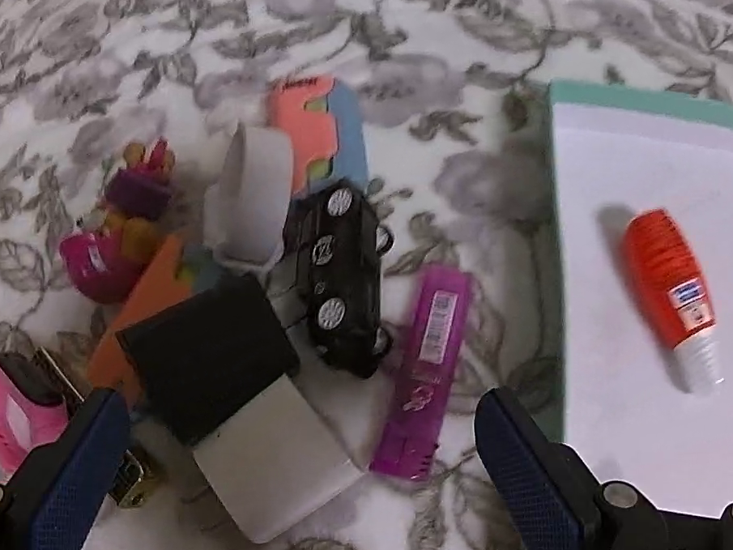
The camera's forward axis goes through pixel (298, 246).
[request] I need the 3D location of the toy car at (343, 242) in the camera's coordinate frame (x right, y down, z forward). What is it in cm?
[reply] 1.6, -0.6, 17.3
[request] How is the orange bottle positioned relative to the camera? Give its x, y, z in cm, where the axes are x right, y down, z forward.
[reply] 13.6, 0.3, 14.9
